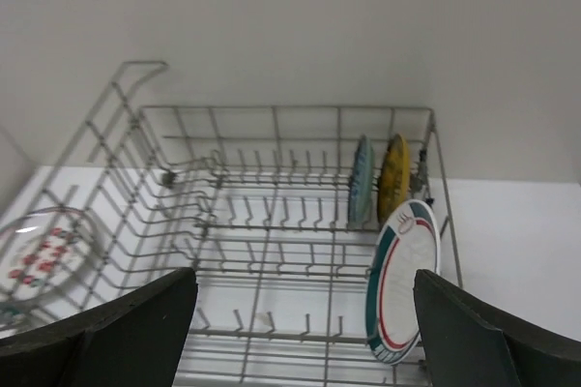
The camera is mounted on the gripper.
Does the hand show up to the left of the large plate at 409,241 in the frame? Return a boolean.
True
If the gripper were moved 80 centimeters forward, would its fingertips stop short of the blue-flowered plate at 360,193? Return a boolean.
False
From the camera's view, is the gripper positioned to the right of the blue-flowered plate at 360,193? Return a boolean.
False
